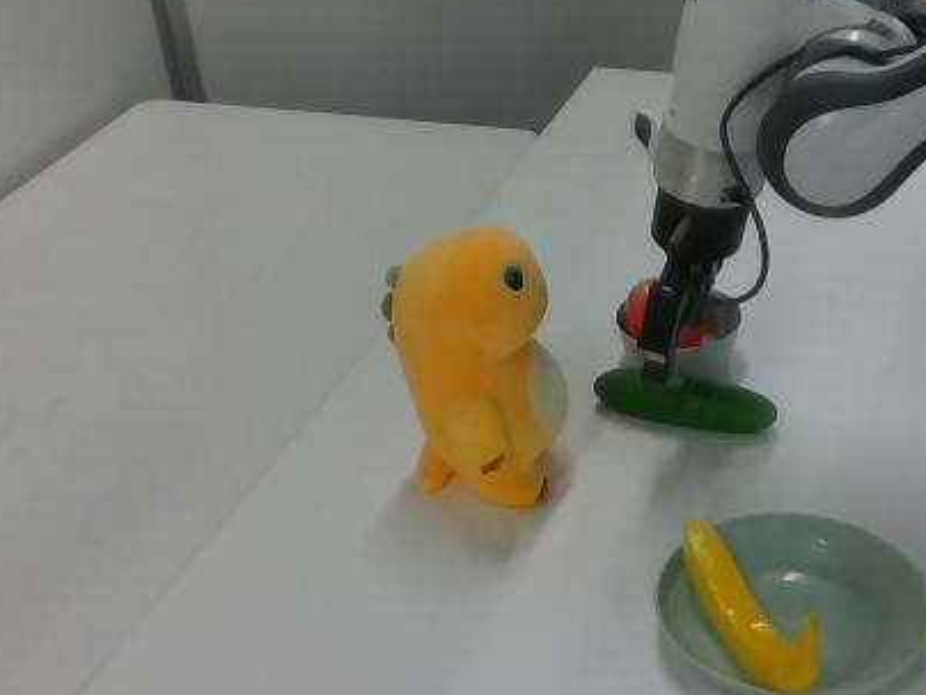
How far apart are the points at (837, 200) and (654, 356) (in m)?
0.255
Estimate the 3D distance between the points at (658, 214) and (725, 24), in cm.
17.7
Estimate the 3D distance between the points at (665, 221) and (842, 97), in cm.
22.0
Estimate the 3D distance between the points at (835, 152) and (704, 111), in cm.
13.8
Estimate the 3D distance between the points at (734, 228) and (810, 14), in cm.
17.8
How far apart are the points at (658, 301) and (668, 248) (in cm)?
4.4
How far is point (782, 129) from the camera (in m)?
0.929
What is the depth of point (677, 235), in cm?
109.6
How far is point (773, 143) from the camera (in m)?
0.939
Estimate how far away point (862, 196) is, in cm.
93.3
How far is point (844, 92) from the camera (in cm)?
90.5
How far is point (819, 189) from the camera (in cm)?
93.2
